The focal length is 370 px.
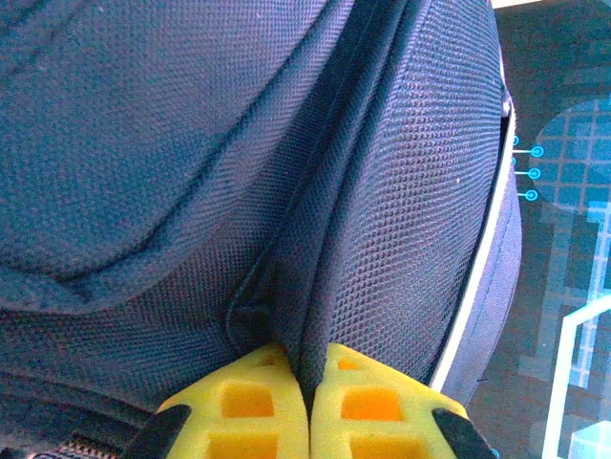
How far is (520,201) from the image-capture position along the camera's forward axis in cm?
63.7

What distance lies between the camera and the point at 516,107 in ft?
2.100

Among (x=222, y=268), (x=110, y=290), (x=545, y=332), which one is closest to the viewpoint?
(x=110, y=290)

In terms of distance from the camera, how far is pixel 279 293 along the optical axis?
0.084 m

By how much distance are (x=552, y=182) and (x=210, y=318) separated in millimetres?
690

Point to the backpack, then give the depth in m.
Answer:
(190, 143), 0.070 m

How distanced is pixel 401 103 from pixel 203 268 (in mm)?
55

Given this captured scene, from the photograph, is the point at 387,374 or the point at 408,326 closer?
the point at 387,374

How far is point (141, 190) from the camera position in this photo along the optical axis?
6.5 cm

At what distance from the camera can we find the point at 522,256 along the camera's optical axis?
63.8 centimetres

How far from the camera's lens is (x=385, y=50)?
78 millimetres

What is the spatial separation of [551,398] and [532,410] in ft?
0.129

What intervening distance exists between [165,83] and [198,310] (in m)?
0.046

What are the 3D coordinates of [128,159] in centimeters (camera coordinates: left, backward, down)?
(3.1, -6.4, -1.2)

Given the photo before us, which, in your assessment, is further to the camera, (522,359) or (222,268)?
(522,359)

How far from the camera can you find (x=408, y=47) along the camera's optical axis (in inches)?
3.03

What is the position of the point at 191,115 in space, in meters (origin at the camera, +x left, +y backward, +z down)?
(0.021, -0.069, -0.021)

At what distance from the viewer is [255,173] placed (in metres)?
0.077
